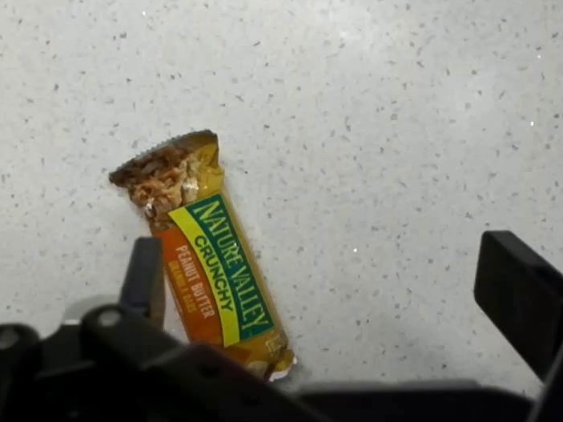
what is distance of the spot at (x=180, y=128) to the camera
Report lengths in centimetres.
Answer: Approx. 27.7 cm
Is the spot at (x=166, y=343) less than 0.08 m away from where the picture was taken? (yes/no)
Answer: No
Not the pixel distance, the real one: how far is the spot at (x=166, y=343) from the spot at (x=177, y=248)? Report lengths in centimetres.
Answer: Approx. 15.4 cm
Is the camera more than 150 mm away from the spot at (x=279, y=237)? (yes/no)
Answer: Yes
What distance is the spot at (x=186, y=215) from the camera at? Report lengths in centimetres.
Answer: Approx. 25.7 cm
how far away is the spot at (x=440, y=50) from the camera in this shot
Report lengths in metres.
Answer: Approx. 0.282 m
